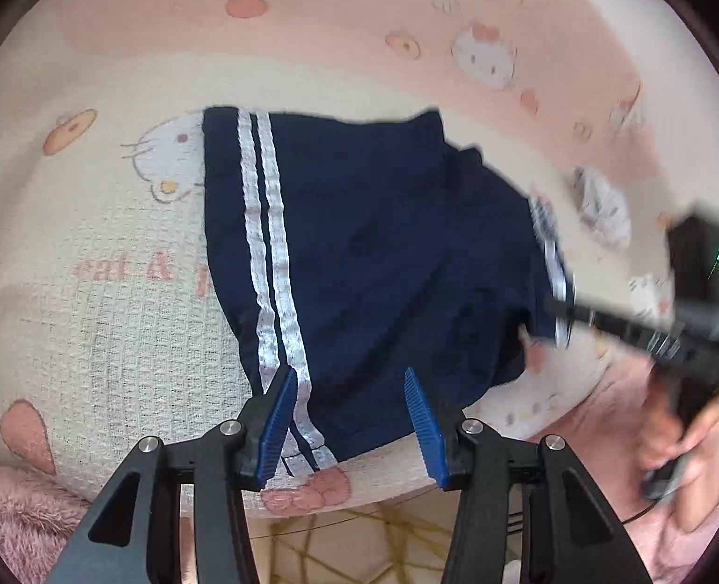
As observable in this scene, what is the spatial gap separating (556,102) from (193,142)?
0.818 meters

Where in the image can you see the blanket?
(121, 351)

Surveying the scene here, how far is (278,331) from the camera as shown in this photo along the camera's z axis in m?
0.152

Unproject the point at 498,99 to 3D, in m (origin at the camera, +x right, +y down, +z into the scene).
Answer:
(0.298, -0.413, 0.462)

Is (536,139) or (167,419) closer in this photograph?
(167,419)

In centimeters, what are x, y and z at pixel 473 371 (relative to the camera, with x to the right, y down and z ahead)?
(8.3, 5.7, 19.2)

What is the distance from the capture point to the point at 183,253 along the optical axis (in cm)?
15.4

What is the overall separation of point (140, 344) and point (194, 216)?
89mm

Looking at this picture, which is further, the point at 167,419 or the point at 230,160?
the point at 230,160

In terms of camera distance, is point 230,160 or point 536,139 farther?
point 536,139

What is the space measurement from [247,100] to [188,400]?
25.2 centimetres

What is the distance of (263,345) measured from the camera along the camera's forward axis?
0.480 feet

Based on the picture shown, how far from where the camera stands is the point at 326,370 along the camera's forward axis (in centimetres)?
15.1

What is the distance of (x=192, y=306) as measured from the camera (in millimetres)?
147

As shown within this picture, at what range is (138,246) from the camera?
0.465 ft

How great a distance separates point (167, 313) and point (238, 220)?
7.3 centimetres

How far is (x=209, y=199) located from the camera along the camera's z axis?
16.8cm

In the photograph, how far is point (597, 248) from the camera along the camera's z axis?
0.423 m
